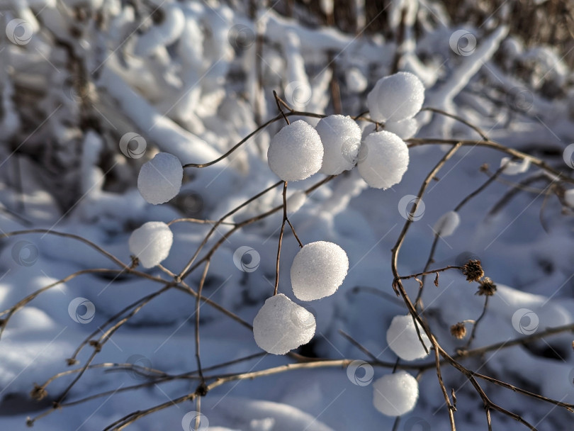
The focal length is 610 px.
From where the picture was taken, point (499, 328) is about 14.1 in away.
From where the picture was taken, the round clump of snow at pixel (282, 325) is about 8.5 in away.
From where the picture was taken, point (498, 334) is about 14.0 in away.
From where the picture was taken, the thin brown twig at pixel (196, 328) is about 11.1 in away.
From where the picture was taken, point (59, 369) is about 13.5 in away.
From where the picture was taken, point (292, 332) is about 8.5 in away.
